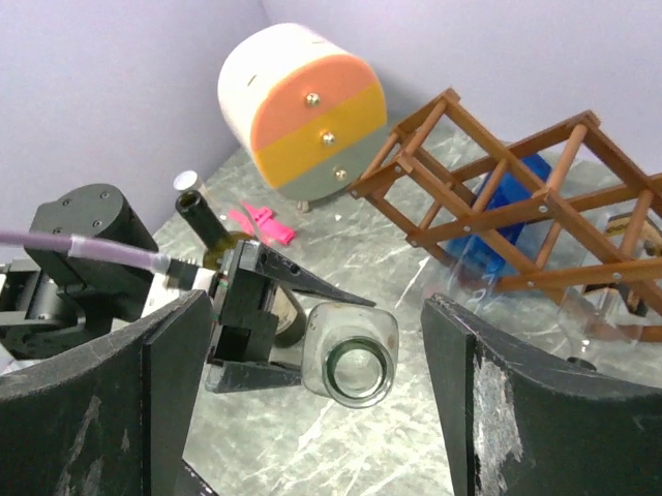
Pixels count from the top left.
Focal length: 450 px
Checking: how far is pixel (648, 111) from my camera right now? I need it in inches. 23.6
What's the distance to pixel (155, 73) from the camera position? I need it in inches. 31.6
How far away does pixel (24, 348) sit from the point where this was shot? I need it in inches. 13.6
Along the viewing direction, how far away is pixel (626, 37)? I need it in inches. 21.7
Can you tell how far pixel (639, 223) is from the camera? I need it in inches. 17.9
